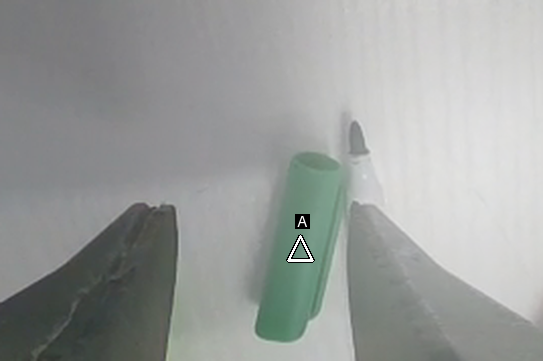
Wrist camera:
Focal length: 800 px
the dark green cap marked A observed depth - 7 inches
